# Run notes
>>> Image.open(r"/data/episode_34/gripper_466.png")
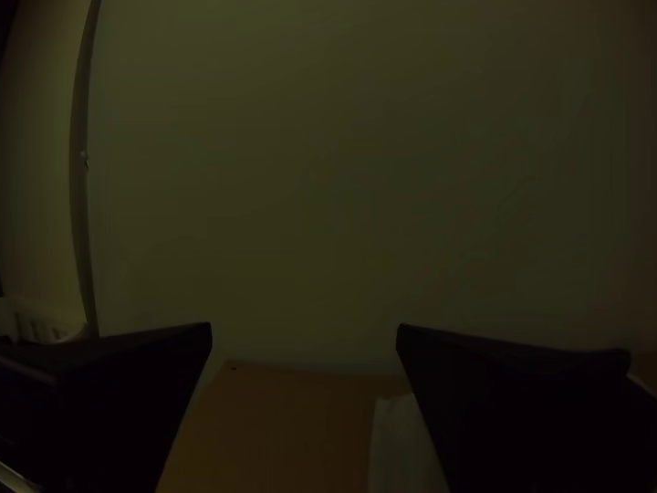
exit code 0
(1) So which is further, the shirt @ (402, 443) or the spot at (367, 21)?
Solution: The spot at (367, 21)
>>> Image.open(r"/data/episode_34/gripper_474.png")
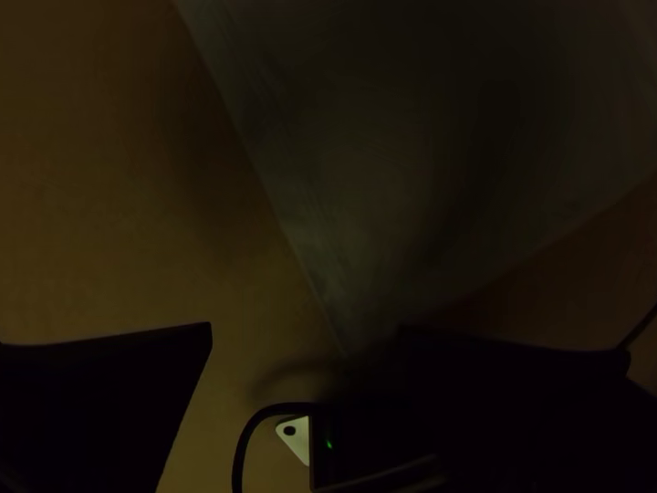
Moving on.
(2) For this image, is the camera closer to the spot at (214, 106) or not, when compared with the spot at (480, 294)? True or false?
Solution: True
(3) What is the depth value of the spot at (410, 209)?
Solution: Around 13.5 cm
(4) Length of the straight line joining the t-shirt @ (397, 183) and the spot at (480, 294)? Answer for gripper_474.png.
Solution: Around 7.5 cm
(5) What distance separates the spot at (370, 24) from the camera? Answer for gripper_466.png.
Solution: Around 43.8 cm
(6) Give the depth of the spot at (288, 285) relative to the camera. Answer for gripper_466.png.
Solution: Around 54.1 cm
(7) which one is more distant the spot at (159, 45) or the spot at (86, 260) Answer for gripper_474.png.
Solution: The spot at (86, 260)
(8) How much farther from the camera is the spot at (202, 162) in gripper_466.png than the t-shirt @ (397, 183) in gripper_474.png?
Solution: 37.8 cm
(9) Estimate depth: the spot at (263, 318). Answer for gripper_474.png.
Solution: Around 14.5 cm
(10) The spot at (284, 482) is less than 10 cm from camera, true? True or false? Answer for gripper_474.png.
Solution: False
